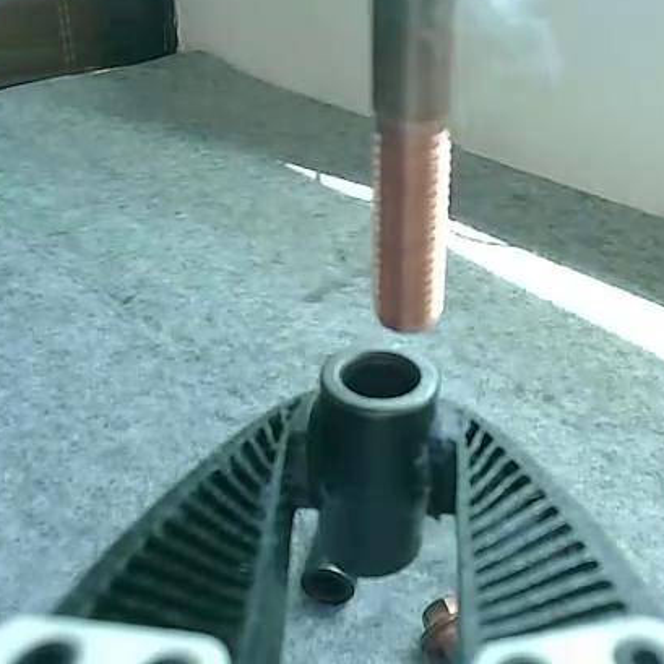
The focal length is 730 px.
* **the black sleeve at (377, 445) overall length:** 38 millimetres
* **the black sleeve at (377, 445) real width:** 19 millimetres
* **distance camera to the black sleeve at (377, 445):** 109 millimetres
